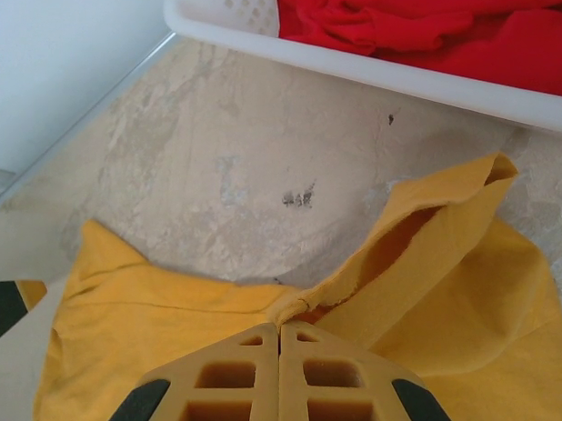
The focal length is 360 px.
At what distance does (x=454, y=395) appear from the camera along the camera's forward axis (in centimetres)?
21.7

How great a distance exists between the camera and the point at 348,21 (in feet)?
0.71

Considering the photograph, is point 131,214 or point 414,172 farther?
point 131,214

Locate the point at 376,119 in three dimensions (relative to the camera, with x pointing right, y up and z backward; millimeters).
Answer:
(78, 74, -291)

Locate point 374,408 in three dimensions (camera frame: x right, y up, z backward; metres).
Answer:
(0.015, -0.032, -0.058)

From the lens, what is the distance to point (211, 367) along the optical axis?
0.234 ft

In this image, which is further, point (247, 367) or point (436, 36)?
point (436, 36)

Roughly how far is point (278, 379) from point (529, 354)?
0.21 meters

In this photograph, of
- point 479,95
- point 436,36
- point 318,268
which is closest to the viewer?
point 479,95

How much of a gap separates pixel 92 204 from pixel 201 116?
19.7 centimetres

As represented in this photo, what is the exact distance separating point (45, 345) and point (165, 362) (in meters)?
0.22

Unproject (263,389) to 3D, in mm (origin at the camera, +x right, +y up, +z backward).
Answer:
(-3, -31, -62)

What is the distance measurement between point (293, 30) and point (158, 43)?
0.768 feet

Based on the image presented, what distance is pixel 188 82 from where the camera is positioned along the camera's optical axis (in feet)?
1.36

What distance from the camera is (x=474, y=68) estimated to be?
7.75 inches

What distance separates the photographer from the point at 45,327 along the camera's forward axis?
0.46 m

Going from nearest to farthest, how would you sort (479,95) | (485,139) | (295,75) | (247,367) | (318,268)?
(247,367) → (479,95) → (485,139) → (318,268) → (295,75)

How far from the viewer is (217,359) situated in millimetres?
73

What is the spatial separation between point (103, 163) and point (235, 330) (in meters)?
0.30

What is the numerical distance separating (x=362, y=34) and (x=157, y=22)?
411mm

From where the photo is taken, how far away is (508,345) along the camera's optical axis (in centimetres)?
20.5

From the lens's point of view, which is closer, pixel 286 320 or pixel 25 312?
pixel 286 320

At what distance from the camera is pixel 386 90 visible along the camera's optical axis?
29.2 cm
